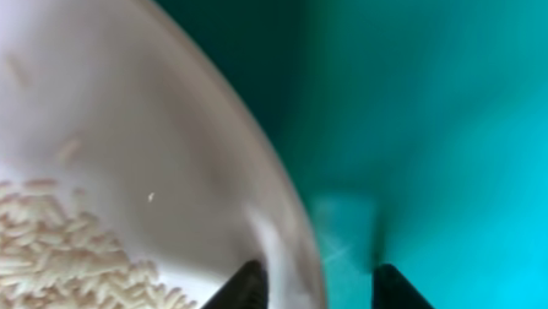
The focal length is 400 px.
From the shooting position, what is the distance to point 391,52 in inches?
2.86

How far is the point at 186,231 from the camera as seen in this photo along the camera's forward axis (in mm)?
91

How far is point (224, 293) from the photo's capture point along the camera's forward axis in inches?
3.02

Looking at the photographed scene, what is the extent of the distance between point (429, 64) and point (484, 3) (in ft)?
0.048

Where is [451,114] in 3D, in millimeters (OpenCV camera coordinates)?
(37, -8, 78)

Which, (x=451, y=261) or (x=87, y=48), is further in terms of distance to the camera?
(x=451, y=261)

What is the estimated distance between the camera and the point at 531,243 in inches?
3.73

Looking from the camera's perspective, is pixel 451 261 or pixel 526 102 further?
pixel 451 261

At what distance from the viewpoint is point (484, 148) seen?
3.23 inches

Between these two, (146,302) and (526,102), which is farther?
(146,302)

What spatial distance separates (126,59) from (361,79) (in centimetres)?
4.3

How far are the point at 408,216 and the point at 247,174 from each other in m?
0.039

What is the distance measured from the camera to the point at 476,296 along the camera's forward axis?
0.103 meters

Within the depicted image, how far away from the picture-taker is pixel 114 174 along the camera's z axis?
85 millimetres

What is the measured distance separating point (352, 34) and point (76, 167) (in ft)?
0.196

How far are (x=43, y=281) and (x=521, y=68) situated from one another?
0.110 metres

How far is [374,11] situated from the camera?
0.069 m

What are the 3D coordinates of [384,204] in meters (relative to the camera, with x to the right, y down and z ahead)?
(0.025, 0.011, 0.089)

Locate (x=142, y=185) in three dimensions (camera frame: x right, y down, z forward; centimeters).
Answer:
(-2.7, 0.6, 8.6)

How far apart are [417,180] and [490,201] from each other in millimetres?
20

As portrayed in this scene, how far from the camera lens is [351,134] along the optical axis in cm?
8.1
